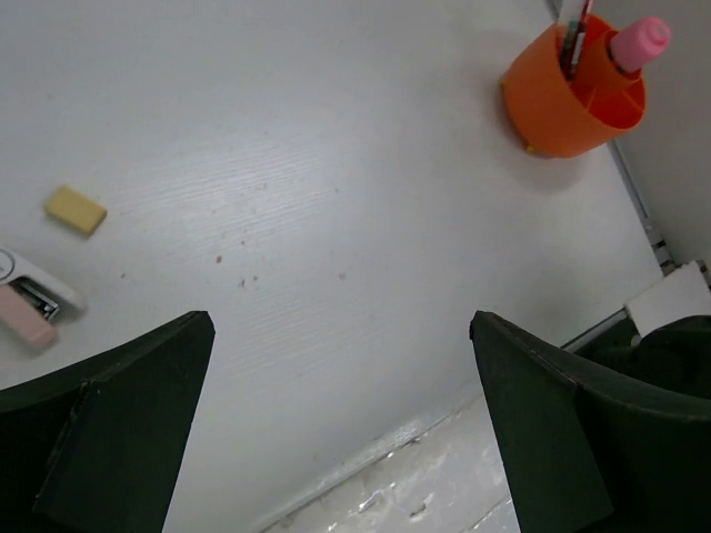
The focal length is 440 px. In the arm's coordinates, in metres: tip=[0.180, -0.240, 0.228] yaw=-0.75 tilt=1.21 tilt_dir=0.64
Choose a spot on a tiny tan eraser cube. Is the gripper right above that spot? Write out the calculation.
Tiny tan eraser cube: pixel (68, 205)
Where the gripper would land: (235, 365)
Offset right in the image ≈ -0.125 m
Offset up in the image ≈ 0.105 m
Image right, in the arm's axes = (cos(yaw), sin(yaw)) = (cos(-0.75), sin(-0.75)) = (0.732, -0.682)
Image up, in the arm's axes = (-sin(yaw), cos(yaw)) = (0.682, 0.732)
Move = offset right × image right + offset up × image up = -0.125 × (0.732, -0.682) + 0.105 × (0.682, 0.732) = (-0.020, 0.162) m
Target = tip + move = (0.180, -0.240) + (-0.020, 0.162) = (0.160, -0.078) m
Length of the move = √((-0.020)² + 0.162²) = 0.163 m
Lined up (within 0.02 m)? 0.163 ≥ 0.02, so no
